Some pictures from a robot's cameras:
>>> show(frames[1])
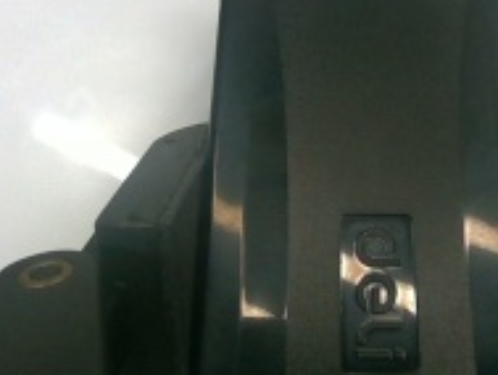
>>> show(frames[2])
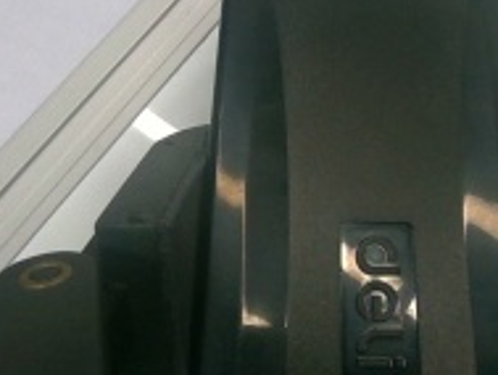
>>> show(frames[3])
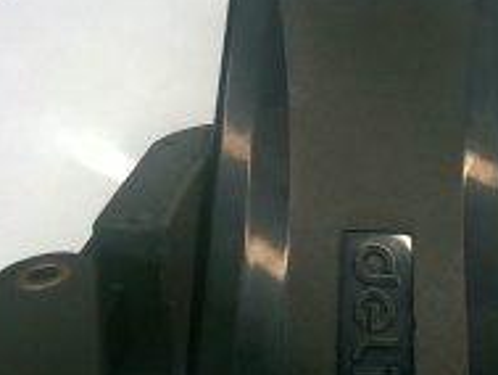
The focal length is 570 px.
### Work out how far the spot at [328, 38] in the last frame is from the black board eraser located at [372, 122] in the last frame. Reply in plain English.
Around 0.6 inches, point to point.

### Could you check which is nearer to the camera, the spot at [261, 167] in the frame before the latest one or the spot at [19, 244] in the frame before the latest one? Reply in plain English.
The spot at [261, 167] in the frame before the latest one is nearer the lens.

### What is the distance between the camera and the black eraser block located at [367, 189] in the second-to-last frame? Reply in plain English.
I'd say 3.0 inches.

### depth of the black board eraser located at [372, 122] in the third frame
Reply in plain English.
The depth is 3.0 inches.

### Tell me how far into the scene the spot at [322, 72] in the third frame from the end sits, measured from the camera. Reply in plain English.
Roughly 3.2 inches from the viewpoint.

